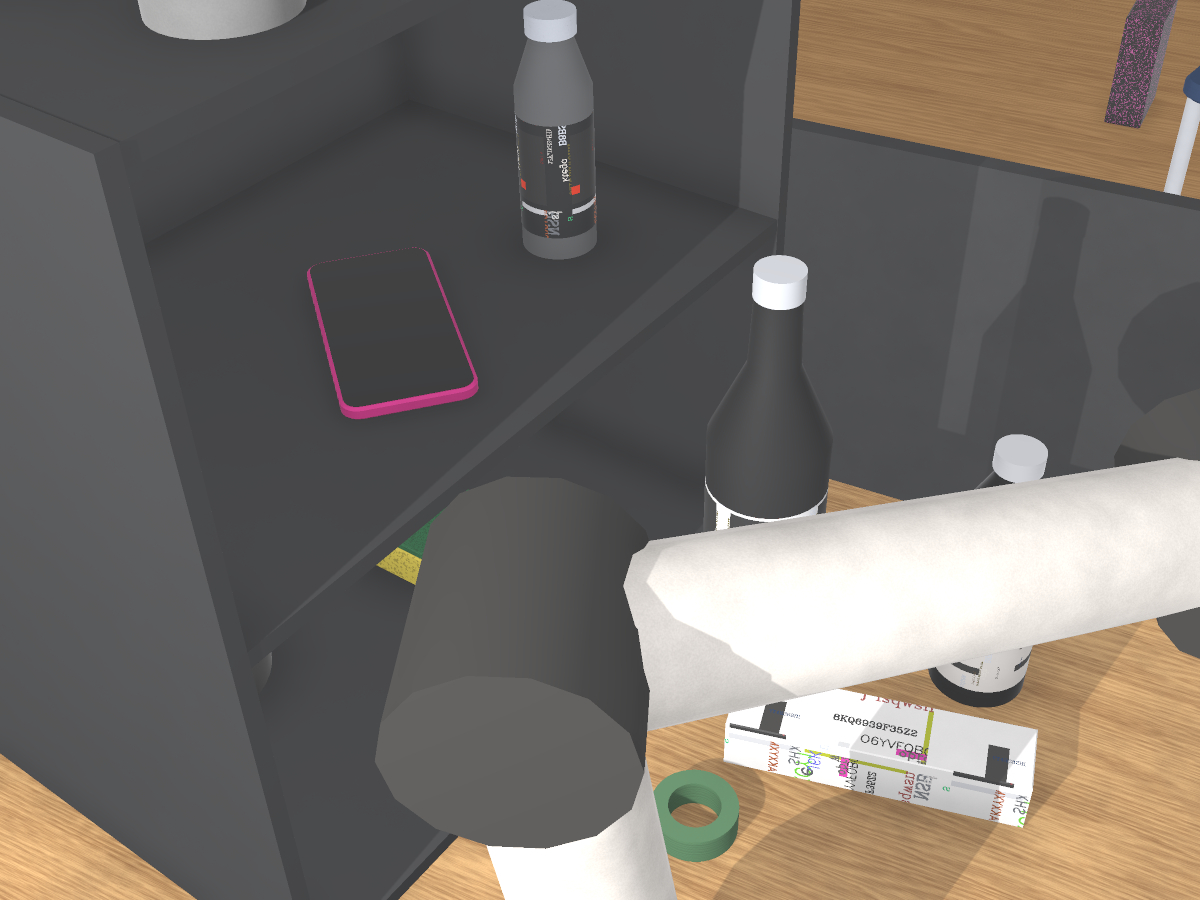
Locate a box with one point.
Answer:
[891, 752]

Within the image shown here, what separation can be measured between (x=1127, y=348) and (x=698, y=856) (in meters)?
0.689

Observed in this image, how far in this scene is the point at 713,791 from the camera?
2.864ft

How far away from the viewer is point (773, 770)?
2.963 ft

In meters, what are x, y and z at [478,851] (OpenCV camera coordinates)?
(-0.073, 0.240, 0.865)

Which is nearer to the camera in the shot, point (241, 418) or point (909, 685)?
point (241, 418)

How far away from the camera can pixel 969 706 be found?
94.4 cm

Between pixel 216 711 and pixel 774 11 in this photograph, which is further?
pixel 774 11

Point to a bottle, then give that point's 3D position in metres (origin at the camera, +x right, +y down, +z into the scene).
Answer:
(555, 135), at (-0.026, -0.183, 0.841)

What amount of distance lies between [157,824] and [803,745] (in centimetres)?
38.0

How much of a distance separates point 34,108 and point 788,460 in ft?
1.548

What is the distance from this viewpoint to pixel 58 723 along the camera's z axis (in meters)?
0.824

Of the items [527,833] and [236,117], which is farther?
[236,117]

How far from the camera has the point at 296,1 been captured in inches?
22.25

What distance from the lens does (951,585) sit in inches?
21.09

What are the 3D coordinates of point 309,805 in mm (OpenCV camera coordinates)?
(-177, 216, 881)

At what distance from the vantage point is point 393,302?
845mm

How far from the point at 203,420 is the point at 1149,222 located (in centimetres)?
82.5

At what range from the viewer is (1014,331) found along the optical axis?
133.6 cm
